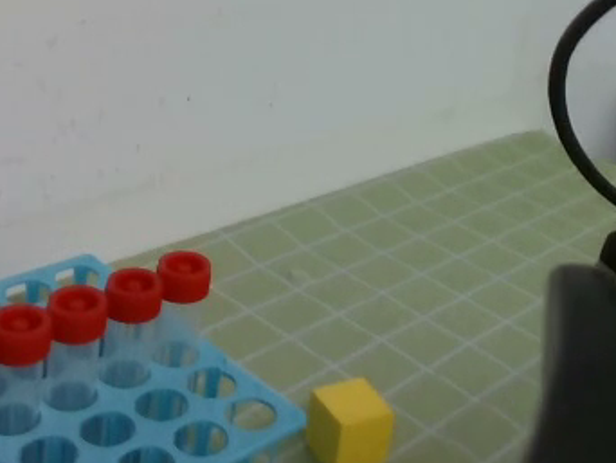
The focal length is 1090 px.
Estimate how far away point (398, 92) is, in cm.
83.7
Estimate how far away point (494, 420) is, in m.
0.58
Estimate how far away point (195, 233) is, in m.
0.72
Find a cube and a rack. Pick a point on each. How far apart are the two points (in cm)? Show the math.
Cube: pixel (352, 426), depth: about 51.0 cm
Rack: pixel (92, 445), depth: about 43.5 cm
Difference in the image plane: about 10.0 cm
Depth difference = 51.0 - 43.5 = 7.5 cm
Total distance = sqrt(difference in the image plane^2 + depth difference^2) = sqrt(10.0^2 + 7.5^2) = 12.5 cm
